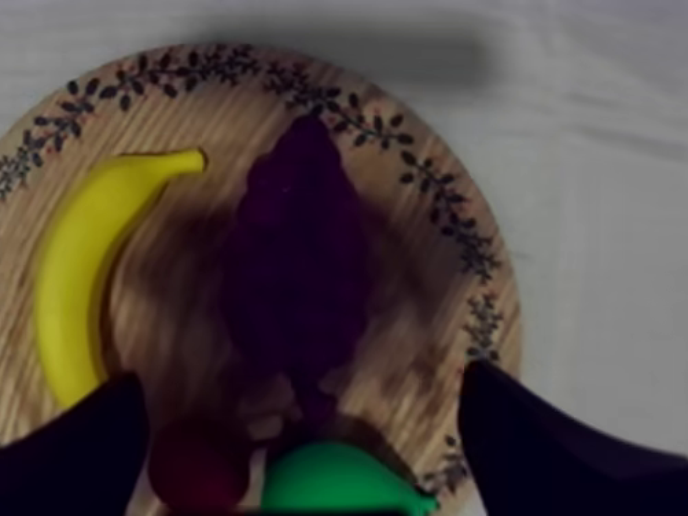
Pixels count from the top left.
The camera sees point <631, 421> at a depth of 11.7 inches.
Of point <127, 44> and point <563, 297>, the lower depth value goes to point <127, 44>.
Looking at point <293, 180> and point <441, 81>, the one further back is point <441, 81>.
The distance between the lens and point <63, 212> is 8.1 inches.
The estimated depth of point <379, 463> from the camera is 9.5 inches.
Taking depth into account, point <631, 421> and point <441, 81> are 9.5 inches apart.
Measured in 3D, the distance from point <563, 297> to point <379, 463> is 5.3 inches.
